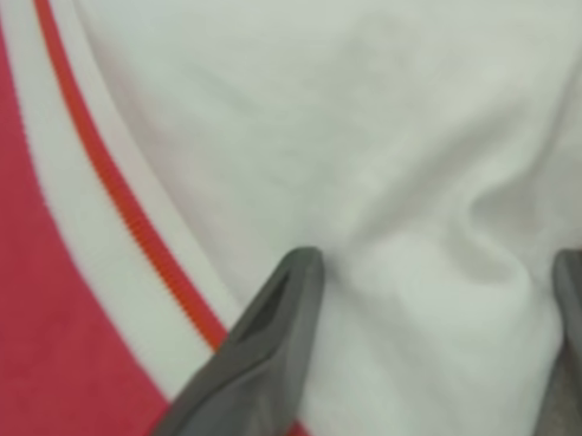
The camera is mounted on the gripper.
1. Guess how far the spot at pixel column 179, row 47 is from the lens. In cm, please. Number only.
11
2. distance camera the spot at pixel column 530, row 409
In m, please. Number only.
0.08
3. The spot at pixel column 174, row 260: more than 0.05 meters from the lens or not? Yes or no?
yes
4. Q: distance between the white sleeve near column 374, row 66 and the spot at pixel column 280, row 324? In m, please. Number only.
0.05
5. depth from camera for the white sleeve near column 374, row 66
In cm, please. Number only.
10
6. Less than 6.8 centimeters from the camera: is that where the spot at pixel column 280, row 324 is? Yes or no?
no
